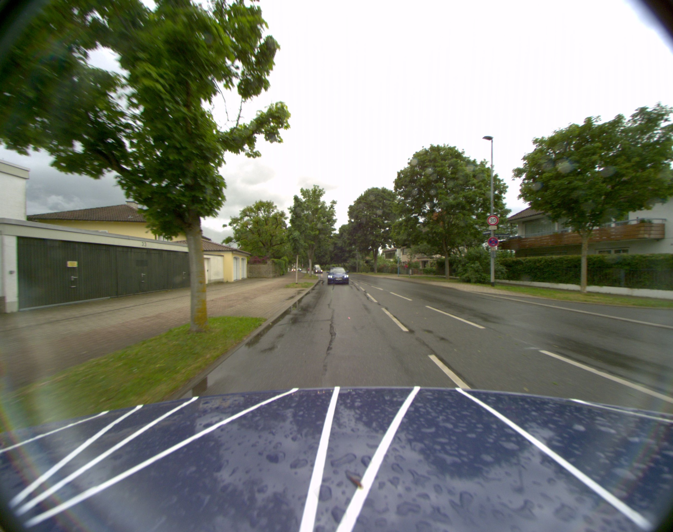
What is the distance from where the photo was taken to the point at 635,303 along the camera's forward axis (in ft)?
32.3

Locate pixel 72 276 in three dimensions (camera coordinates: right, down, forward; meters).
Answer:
(-9.86, 0.27, 8.78)

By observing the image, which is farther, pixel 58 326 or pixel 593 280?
pixel 593 280

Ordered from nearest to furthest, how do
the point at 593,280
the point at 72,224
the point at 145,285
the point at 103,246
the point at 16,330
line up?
the point at 16,330 → the point at 103,246 → the point at 145,285 → the point at 593,280 → the point at 72,224

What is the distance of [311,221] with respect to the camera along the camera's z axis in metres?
29.3

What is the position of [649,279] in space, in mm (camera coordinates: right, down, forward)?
(15313, 507, 11606)

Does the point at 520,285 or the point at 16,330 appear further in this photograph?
the point at 520,285

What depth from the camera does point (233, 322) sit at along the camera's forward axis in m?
6.69

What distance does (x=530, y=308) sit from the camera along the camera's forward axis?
813 cm

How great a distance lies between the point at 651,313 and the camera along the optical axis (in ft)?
26.8

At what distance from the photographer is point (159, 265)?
13054 millimetres

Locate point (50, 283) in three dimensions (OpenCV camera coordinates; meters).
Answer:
(-9.86, 0.51, 8.12)

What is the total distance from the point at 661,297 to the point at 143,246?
25.2m

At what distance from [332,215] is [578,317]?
23749 mm

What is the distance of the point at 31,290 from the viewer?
7.58 metres

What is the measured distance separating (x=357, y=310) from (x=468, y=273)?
40.7ft

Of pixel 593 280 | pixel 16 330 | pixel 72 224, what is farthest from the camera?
pixel 72 224

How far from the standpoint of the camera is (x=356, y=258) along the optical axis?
54094 mm

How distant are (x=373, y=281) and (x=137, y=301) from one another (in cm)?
1741

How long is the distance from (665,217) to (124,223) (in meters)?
43.1

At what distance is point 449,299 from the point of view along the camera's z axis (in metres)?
10.6

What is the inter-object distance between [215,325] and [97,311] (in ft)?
17.2

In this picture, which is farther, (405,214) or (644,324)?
(405,214)
